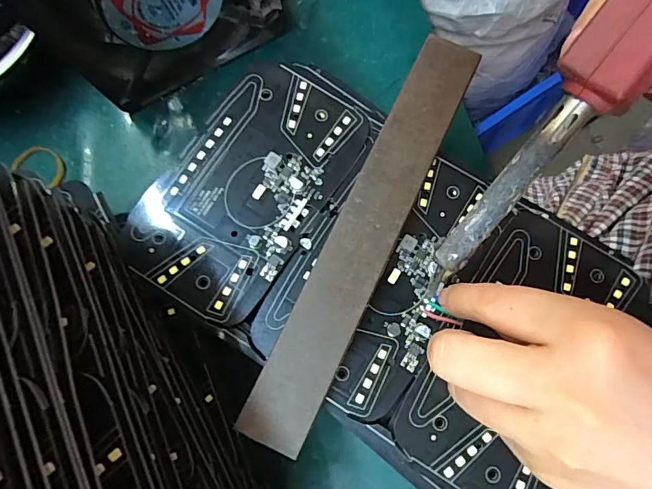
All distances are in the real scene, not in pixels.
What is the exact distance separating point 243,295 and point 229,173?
0.063 metres

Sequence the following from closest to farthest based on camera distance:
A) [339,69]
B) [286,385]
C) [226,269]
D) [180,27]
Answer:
[286,385] < [226,269] < [180,27] < [339,69]

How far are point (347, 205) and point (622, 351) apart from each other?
0.404 feet

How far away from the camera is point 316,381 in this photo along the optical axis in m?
0.189

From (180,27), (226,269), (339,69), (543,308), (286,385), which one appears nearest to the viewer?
(543,308)

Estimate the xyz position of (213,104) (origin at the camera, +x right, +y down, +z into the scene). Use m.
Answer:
(-0.072, -0.090, 0.289)

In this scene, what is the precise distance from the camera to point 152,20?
23.8cm

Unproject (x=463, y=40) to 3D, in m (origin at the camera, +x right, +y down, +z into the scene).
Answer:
(0.220, -0.326, 0.685)

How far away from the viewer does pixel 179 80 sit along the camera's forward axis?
11.38 inches

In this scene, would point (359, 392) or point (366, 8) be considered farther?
point (366, 8)

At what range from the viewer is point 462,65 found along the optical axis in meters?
0.216

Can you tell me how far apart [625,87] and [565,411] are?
10.6 centimetres

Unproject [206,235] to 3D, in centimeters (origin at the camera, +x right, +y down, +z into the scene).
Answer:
(-5.8, -0.5, 22.2)

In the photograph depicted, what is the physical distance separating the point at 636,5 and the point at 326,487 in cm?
25.3

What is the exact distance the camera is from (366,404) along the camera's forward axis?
7.89 inches

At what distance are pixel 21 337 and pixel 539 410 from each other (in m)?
0.162

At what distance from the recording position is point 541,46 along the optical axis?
0.771m

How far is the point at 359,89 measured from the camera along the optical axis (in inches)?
10.97

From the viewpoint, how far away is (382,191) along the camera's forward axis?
0.206 meters

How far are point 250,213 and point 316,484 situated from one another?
150 millimetres

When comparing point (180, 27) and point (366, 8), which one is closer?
point (180, 27)

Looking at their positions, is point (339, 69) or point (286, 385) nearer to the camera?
point (286, 385)

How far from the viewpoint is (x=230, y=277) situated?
0.716 ft
